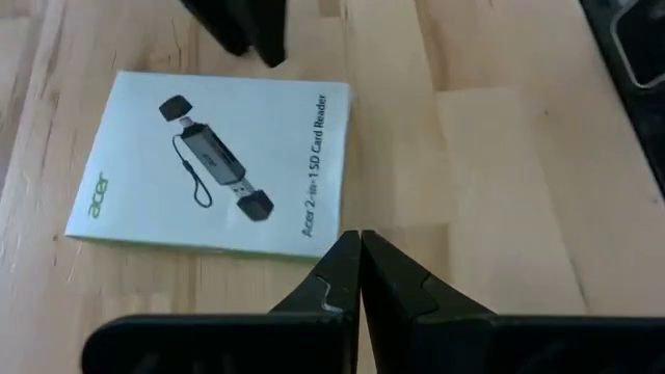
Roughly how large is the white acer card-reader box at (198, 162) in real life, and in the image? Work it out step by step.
Physical size: about 11.9 cm
Endpoints: (88, 156), (342, 170)
Size in pixels = sqrt((342 - 88)^2 + (170 - 156)^2) = 254 px
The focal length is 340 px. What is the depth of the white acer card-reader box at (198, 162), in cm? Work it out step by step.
Distance from the camera = focal length * physical size / size in pixels = 340 * 11.9 / 254 = 15.9 cm
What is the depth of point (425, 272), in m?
0.075
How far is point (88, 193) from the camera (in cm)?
14.9
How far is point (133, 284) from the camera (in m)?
0.147
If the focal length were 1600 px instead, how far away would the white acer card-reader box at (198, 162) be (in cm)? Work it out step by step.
Distance from the camera = focal length * physical size / size in pixels = 1600 * 11.9 / 254 = 75.0 cm
